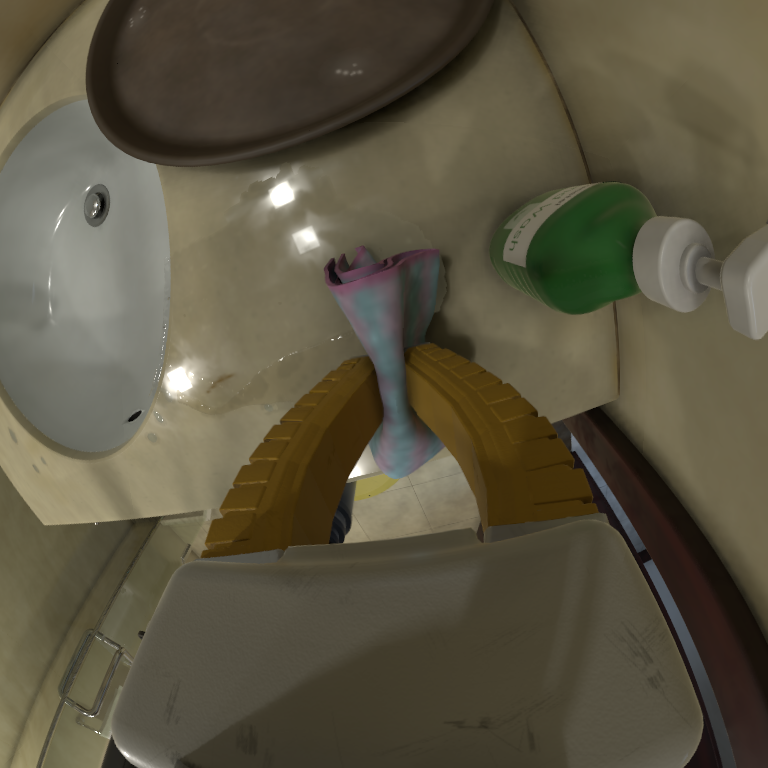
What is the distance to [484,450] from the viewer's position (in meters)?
0.084

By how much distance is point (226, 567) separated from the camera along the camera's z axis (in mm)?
50

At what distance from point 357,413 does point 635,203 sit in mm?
147

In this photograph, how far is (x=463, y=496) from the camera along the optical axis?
1352 millimetres

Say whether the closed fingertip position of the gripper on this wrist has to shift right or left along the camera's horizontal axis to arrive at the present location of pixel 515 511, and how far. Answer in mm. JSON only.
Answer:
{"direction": "right", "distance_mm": 22}

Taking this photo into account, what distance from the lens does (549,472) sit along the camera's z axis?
0.067m

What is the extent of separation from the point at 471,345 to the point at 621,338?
0.400ft

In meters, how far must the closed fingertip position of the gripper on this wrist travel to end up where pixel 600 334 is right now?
0.168

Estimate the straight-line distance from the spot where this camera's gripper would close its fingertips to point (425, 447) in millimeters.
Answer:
41

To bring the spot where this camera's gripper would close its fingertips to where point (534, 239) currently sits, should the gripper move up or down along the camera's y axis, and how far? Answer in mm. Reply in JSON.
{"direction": "up", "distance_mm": 59}

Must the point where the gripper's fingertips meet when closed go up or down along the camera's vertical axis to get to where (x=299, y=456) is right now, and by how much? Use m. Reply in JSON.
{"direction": "down", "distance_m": 0.026}

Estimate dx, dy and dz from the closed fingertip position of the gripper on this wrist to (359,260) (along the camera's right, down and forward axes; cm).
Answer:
(-1.9, -6.8, 1.5)

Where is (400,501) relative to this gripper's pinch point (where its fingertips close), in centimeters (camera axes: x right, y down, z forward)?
(6.6, 50.9, 120.4)

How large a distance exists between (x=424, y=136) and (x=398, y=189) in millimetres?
39

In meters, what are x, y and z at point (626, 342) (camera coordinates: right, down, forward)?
(0.180, -0.031, 0.201)

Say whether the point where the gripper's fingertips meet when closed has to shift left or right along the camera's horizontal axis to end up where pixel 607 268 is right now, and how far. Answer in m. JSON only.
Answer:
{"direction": "right", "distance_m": 0.078}

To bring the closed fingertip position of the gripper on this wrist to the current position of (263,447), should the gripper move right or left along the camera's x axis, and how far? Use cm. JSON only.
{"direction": "left", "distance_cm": 4.5}

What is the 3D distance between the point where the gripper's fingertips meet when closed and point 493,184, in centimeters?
13.6

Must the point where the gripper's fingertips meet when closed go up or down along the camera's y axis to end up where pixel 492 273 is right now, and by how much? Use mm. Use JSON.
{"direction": "up", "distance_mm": 68}

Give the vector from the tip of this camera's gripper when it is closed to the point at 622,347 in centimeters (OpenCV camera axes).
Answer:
(17.8, -2.5, 4.1)
